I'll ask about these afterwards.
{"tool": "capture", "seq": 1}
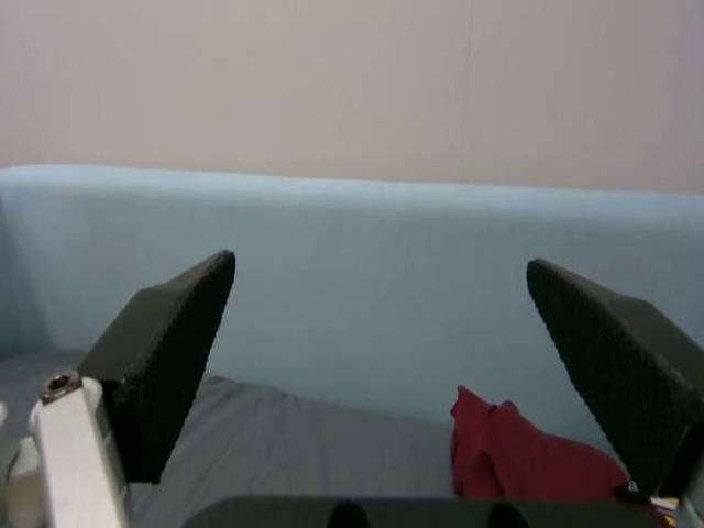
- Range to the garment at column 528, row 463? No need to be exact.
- approx. 431 mm
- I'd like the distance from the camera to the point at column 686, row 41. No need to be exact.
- approx. 437 mm
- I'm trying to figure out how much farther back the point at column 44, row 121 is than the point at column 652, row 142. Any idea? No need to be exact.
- approx. 174 mm
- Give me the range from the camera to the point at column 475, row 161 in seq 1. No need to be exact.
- approx. 509 mm
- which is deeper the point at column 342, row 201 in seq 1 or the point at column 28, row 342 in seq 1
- the point at column 28, row 342 in seq 1
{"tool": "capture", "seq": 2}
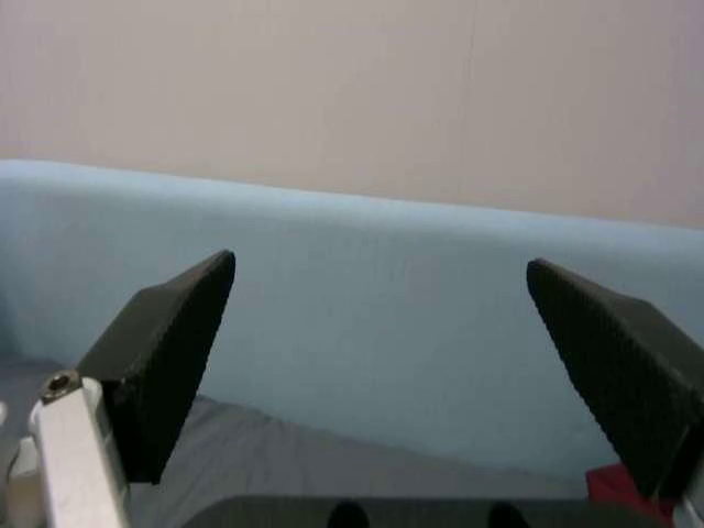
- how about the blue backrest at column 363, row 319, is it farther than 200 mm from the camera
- yes
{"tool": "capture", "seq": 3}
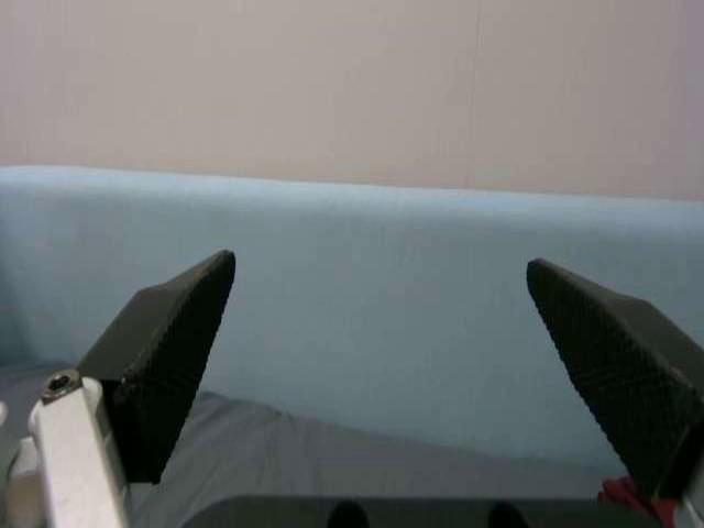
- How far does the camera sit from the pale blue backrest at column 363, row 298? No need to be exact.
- approx. 397 mm
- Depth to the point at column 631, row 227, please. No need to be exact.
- approx. 327 mm
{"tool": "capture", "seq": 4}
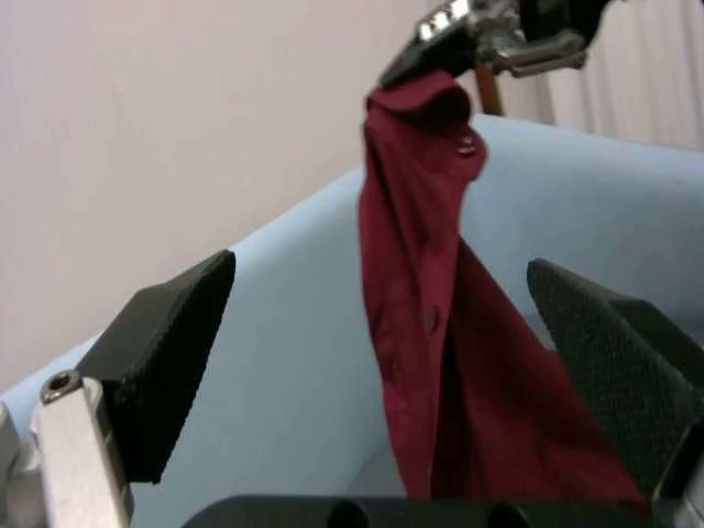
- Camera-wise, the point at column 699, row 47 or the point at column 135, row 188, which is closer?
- the point at column 135, row 188
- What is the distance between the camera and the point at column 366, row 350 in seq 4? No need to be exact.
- approx. 687 mm
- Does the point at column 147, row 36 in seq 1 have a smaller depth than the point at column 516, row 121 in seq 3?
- no
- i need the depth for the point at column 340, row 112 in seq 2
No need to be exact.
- approx. 503 mm
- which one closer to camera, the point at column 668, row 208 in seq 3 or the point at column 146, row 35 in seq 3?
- the point at column 668, row 208 in seq 3
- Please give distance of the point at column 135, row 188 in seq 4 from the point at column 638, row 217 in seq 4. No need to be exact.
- approx. 808 mm
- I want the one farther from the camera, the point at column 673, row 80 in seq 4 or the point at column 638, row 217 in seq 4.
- the point at column 673, row 80 in seq 4
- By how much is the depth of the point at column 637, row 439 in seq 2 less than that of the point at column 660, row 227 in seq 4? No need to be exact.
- 398 mm
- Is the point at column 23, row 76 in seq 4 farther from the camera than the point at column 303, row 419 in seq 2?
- yes
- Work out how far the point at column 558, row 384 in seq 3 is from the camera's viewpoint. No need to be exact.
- approx. 368 mm
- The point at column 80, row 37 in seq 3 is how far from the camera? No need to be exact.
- approx. 550 mm
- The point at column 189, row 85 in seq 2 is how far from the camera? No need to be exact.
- approx. 540 mm
